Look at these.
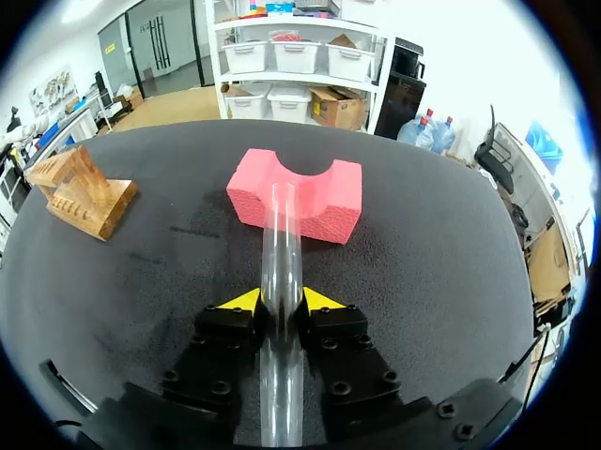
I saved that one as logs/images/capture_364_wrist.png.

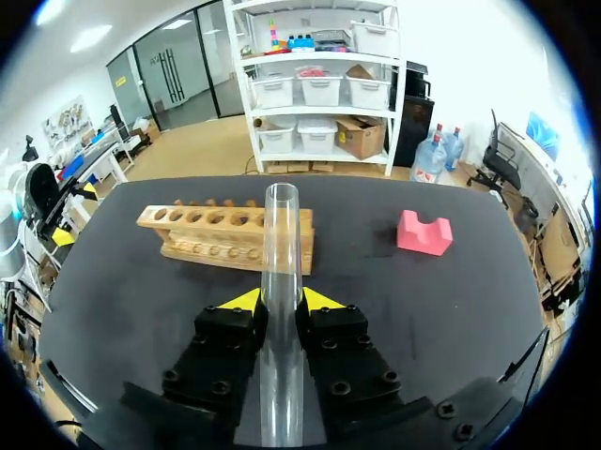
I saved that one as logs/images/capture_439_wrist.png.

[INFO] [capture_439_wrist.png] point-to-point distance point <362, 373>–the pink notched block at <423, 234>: 25 cm.
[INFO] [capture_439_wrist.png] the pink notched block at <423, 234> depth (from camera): 23 cm.
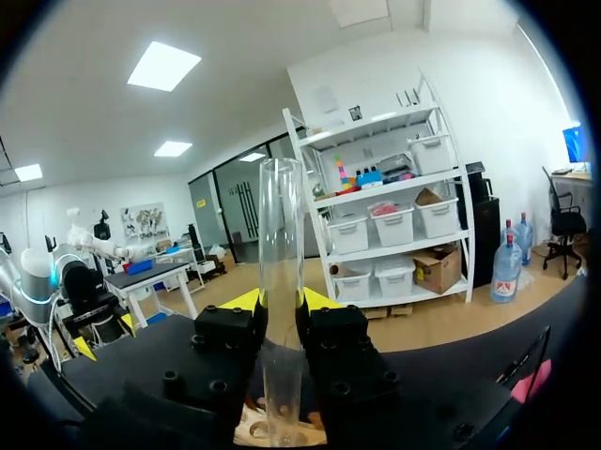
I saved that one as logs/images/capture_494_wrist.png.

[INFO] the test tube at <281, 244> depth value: 10 cm.
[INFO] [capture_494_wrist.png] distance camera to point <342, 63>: 154 cm.
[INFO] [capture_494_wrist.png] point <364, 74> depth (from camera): 147 cm.
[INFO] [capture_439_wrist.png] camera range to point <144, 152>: 266 cm.
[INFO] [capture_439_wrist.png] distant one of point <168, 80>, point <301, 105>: Point <168, 80>.
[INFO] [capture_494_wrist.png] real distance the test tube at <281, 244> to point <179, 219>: 515 cm.
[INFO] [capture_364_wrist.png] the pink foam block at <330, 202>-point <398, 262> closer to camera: The pink foam block at <330, 202>.
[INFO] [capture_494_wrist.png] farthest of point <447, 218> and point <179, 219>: Point <179, 219>.
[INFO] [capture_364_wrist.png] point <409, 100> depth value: 111 cm.
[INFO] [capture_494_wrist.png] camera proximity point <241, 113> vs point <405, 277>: Point <405, 277>.
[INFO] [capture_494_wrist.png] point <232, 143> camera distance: 395 cm.
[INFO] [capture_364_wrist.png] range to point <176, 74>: 238 cm.
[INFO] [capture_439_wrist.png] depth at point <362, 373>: 5 cm.
